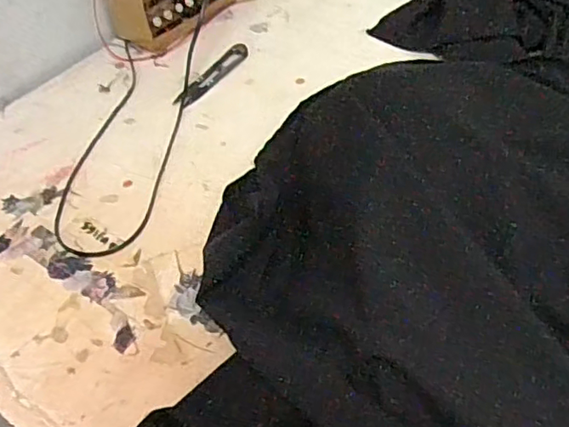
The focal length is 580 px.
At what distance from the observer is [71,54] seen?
2.292 feet

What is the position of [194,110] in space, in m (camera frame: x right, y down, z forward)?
(-0.095, -0.110, 0.619)

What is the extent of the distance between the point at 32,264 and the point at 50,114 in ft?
0.647

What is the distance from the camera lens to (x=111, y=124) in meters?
0.618

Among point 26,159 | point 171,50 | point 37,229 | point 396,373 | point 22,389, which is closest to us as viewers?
point 396,373

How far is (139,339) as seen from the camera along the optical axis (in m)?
0.448

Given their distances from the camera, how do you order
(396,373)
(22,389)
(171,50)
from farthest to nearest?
1. (171,50)
2. (22,389)
3. (396,373)

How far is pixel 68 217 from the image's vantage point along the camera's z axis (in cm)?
53.9

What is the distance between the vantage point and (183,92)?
63.2 cm

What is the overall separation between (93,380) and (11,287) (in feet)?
0.404

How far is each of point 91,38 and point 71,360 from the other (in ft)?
1.378

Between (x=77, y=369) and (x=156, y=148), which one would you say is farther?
(x=156, y=148)

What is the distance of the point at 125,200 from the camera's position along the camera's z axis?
1.785 ft

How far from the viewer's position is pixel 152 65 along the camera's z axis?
2.229 ft

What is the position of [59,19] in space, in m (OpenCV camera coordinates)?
(-0.256, -0.223, 0.677)

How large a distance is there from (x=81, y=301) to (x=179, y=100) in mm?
248

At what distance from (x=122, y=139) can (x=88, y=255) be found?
14.7 cm

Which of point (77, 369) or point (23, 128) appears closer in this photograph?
point (77, 369)

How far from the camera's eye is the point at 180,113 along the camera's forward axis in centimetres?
61.9

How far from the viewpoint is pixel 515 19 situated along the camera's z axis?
614mm

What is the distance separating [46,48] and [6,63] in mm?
49

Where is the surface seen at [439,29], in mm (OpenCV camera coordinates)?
(176, -209, 641)
